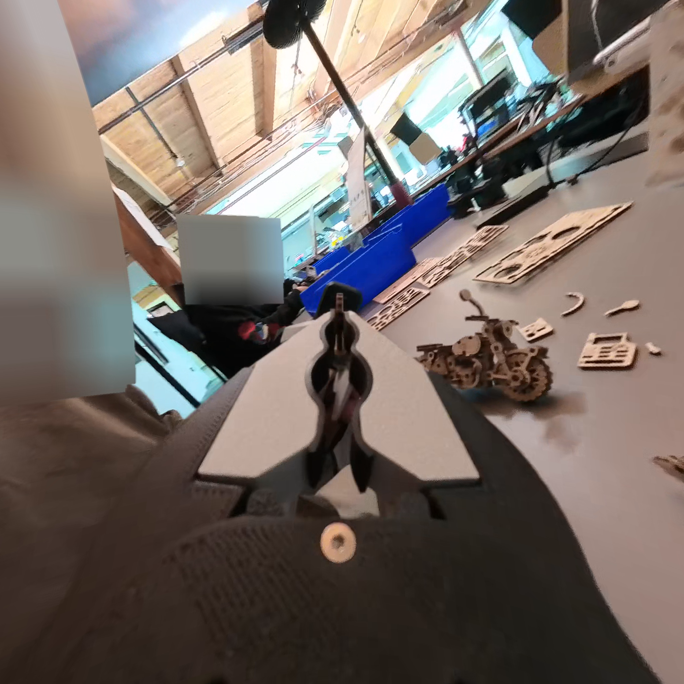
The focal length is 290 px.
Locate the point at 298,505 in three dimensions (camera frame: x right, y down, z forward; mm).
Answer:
(-38, 145, 261)

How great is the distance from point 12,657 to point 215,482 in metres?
0.15

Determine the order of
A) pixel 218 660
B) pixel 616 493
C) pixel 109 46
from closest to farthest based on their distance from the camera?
pixel 218 660
pixel 616 493
pixel 109 46

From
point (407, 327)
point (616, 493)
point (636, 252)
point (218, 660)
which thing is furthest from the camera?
point (407, 327)

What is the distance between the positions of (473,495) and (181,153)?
6.21 m

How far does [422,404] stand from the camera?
0.08 metres

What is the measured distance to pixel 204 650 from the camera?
3.9 cm

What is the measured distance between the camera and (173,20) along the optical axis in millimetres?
1838

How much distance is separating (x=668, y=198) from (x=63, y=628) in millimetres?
512

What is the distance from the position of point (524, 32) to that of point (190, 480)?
237.5cm

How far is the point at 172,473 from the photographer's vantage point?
0.212ft

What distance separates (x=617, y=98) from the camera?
144.2cm

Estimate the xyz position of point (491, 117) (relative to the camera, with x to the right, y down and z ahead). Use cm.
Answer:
(138.2, -207.2, 272.2)

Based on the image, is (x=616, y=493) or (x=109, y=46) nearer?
(x=616, y=493)

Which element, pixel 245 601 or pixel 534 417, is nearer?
pixel 245 601

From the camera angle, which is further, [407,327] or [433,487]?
[407,327]

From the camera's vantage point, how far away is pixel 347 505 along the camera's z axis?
0.24 m

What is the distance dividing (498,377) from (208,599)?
22.7 cm

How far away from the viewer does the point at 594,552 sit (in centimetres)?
13.3

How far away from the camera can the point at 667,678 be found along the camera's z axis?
3.88 inches

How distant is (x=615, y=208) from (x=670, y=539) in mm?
394

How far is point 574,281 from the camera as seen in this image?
29.8 cm

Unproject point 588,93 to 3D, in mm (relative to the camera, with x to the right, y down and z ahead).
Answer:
(337, -339, 402)
